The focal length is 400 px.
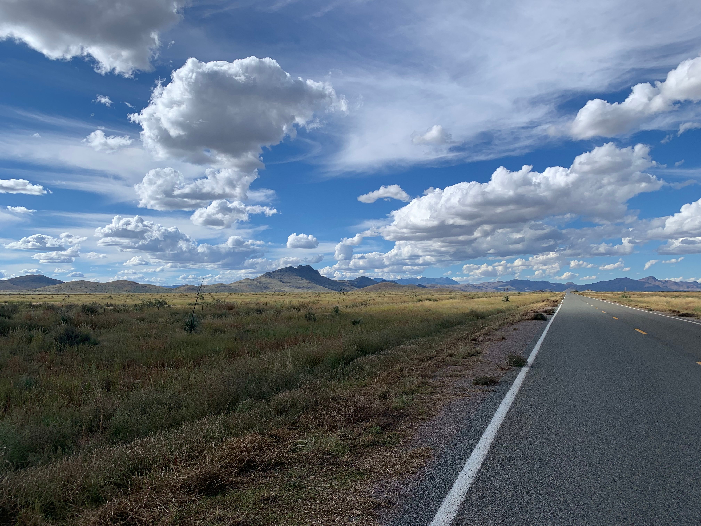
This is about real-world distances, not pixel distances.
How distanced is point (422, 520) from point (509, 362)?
7112 millimetres

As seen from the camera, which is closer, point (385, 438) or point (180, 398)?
point (385, 438)

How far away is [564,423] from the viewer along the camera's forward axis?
5.28 metres

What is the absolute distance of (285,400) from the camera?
6.36 metres

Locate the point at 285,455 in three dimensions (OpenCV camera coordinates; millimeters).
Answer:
(-712, 2116, 4402)

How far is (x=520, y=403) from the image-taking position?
6.25 m

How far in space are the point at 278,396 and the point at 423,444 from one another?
2780 mm

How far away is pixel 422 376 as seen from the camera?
8.38 meters

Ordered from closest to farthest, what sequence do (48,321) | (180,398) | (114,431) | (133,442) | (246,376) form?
(133,442), (114,431), (180,398), (246,376), (48,321)

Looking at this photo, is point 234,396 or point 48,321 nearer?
point 234,396

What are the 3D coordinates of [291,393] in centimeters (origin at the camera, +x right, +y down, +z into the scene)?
(-100, 220, 673)

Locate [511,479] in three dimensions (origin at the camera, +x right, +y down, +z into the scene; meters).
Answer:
(1.50, 2.03, 3.73)

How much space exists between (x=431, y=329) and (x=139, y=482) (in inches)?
566

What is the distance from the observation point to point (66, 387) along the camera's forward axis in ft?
24.7

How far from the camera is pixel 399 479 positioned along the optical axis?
12.6ft

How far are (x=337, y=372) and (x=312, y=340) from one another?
466 cm

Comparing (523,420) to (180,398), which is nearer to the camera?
(523,420)

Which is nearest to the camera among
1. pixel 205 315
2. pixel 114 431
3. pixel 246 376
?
pixel 114 431

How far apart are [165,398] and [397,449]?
13.9 ft

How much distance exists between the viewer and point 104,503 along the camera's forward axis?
11.7ft

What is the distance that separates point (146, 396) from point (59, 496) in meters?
3.46

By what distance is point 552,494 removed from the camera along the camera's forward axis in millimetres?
3463

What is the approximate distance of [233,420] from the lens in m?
5.49
